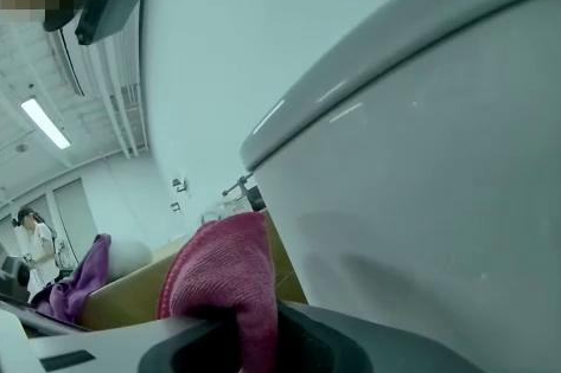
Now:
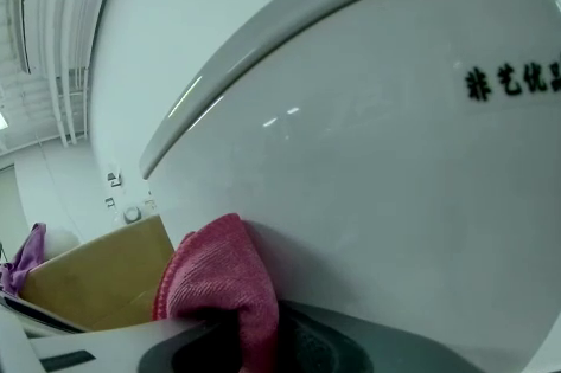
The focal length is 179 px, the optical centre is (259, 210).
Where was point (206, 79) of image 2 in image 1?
moved
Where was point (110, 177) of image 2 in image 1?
[175, 182]
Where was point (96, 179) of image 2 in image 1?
[161, 185]
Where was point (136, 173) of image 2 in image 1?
[202, 176]
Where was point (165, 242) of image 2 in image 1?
hidden
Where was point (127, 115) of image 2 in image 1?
[187, 119]
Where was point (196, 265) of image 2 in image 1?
moved
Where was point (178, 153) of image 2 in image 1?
[379, 101]
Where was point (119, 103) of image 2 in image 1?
[177, 109]
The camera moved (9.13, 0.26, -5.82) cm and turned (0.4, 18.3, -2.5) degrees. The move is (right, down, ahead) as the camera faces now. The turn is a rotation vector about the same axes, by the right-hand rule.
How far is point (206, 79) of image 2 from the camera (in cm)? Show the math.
Same point in image 1: it moved, so can't triangulate
Depth by eye ≈ 8.3 cm
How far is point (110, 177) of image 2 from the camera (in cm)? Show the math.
Same point in image 1: (175, 182)
Lens distortion: too large to triangulate
Depth by eye ≈ 131.3 cm
